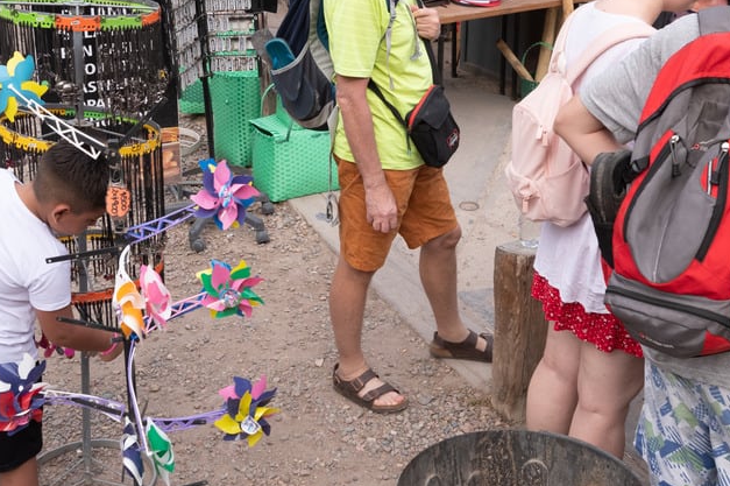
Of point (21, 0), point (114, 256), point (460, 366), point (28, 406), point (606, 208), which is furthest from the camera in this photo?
point (21, 0)

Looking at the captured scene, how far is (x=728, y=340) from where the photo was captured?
203cm

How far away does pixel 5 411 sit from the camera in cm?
271

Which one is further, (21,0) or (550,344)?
(21,0)

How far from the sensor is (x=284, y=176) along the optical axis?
5.93 m

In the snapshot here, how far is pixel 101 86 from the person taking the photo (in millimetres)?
4622

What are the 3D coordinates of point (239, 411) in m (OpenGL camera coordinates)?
(-0.31, -0.41, -2.69)

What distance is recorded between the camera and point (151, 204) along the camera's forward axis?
4042 mm

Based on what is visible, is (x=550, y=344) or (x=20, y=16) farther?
(x=20, y=16)

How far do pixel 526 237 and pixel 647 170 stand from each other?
3111 millimetres

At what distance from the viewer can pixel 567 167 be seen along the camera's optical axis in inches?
113

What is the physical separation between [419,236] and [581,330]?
112 cm

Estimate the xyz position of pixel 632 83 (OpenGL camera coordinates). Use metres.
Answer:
(0.57, 0.34, -2.23)

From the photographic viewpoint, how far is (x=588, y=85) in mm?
2326

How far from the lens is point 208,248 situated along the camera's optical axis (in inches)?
216

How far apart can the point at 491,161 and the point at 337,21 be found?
11.0ft

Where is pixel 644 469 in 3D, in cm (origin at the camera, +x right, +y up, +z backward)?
(95, -77, -365)

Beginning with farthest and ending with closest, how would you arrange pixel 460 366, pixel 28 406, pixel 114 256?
pixel 460 366
pixel 114 256
pixel 28 406

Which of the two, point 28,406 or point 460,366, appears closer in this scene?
point 28,406

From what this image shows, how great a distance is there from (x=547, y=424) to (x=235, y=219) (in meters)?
1.09

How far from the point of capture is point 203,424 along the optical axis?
3.75 m

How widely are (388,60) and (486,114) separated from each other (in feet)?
13.2

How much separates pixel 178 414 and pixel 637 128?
97.1 inches
